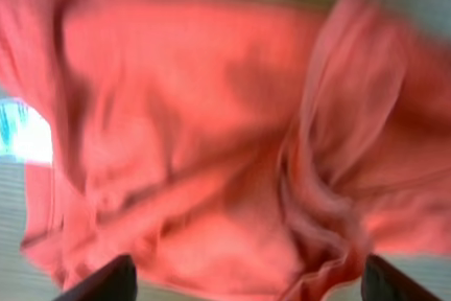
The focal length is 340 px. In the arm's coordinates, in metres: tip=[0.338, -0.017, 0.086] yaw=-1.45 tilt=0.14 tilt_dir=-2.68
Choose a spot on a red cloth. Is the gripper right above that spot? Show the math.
Red cloth: pixel (287, 138)
Where the gripper would land: (242, 125)
Error right in the image ≈ 0.021 m
Error up in the image ≈ -0.007 m
Image right, in the arm's axes = (cos(yaw), sin(yaw)) = (cos(-1.45), sin(-1.45)) = (0.121, -0.993)
Image up, in the arm's axes = (-sin(yaw), cos(yaw)) = (0.993, 0.121)
Move = error right × image right + error up × image up = 0.021 × (0.121, -0.993) + (-0.007) × (0.993, 0.121) = (-0.004, -0.022) m
New position = tip + move = (0.338, -0.017) + (-0.004, -0.022) = (0.334, -0.039) m
Distance to move = √((-0.004)² + (-0.022)²) = 0.022 m
Lined up (within 0.02 m)? 0.022 ≥ 0.02, so no
